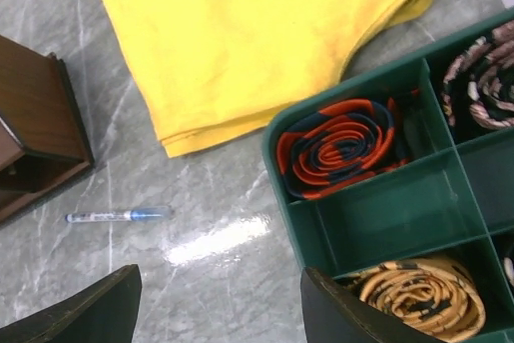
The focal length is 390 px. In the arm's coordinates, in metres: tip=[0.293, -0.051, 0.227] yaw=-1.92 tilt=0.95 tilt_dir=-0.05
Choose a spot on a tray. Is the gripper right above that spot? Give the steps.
Tray: at (384, 218)
Where the gripper would land: (305, 253)
Offset right in the picture ≈ 0.051 m
Offset up in the picture ≈ 0.026 m
Picture right, in the arm's axes = (cos(yaw), sin(yaw)) = (cos(-1.92), sin(-1.92)) = (-0.342, -0.940)
Picture up, in the arm's axes = (-sin(yaw), cos(yaw)) = (0.940, -0.342)
Move = offset right × picture right + offset up × picture up = 0.051 × (-0.342, -0.940) + 0.026 × (0.940, -0.342) = (0.007, -0.057) m
Target = tip + move = (0.293, -0.051) + (0.007, -0.057) = (0.300, -0.108) m
Length of the move = √(0.007² + (-0.057)²) = 0.057 m
Lined up (within 0.02 m)? 0.057 ≥ 0.02, so no
